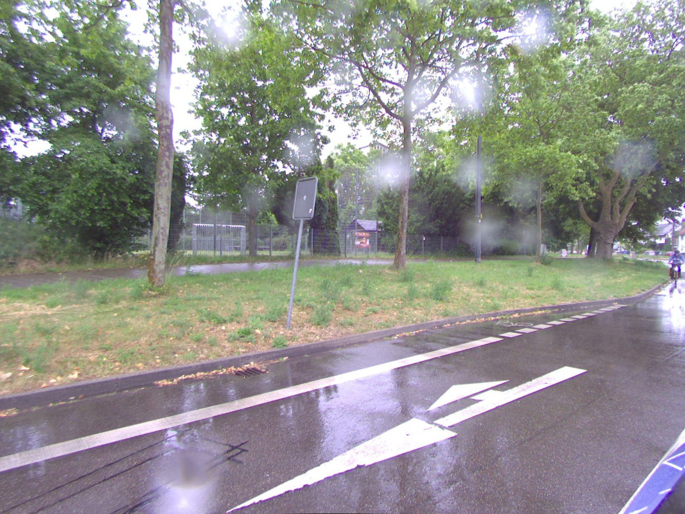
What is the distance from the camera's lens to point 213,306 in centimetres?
773

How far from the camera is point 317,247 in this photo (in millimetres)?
23223

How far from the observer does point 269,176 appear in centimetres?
1843

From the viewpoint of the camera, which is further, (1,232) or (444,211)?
(444,211)

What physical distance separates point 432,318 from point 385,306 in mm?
991

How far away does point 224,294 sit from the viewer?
28.8 ft

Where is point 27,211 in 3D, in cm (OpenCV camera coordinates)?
(-1010, -139, 1344)

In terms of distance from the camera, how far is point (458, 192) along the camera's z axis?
30.9 meters

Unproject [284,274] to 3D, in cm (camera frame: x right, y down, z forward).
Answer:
(-164, 47, 1198)

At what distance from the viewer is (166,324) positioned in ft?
21.1

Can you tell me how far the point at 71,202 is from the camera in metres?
13.2

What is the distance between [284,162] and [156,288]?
1505 centimetres

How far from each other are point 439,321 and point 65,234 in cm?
1231

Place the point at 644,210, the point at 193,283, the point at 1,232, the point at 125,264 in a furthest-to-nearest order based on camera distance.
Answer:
the point at 644,210, the point at 125,264, the point at 1,232, the point at 193,283

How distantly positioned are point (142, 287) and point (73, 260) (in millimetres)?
7553

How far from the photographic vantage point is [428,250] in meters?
29.0

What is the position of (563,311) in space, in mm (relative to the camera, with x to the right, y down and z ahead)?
(6106, 1441, 11832)

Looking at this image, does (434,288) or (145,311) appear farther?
(434,288)

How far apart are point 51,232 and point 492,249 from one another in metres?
36.9

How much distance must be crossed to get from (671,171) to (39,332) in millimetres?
38413

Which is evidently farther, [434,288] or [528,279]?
[528,279]

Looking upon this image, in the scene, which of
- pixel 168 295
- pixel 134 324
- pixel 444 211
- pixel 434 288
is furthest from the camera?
pixel 444 211

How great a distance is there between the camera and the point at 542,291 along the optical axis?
13077 mm
